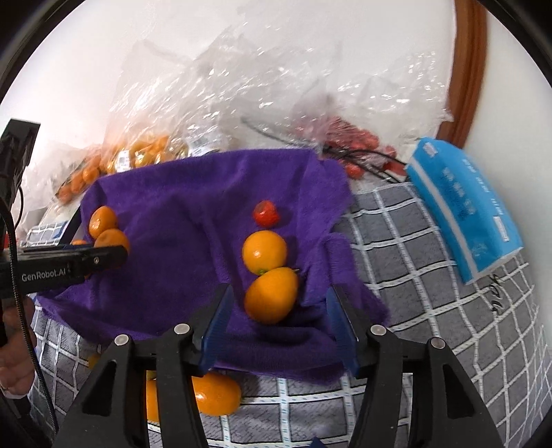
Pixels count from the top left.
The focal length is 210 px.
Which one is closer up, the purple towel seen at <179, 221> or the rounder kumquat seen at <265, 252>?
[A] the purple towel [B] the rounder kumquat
[B]
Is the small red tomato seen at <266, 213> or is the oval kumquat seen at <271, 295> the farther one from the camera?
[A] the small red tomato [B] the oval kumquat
[A]
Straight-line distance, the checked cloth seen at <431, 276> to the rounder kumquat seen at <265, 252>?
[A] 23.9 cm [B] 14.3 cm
[B]
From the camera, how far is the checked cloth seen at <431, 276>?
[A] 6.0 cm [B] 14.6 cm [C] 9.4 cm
[B]
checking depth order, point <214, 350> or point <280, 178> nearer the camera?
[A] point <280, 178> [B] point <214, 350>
[B]
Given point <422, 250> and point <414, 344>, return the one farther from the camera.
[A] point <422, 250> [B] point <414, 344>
[A]
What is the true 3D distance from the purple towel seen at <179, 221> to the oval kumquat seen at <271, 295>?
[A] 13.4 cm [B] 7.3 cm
[A]
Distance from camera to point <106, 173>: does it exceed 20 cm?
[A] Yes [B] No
[A]
